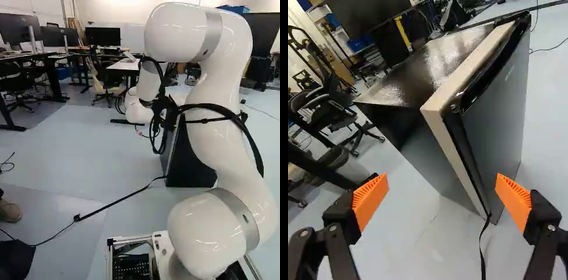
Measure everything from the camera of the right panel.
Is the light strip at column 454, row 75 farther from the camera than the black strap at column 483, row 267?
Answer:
Nope
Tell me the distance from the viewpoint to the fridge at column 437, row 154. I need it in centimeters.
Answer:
About 39.6 centimeters
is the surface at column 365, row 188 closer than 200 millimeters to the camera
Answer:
Yep
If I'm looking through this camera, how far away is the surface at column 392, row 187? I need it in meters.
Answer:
About 1.207 meters
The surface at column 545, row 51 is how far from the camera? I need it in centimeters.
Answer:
About 163.4 centimeters
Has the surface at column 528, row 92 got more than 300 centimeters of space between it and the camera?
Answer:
Nope
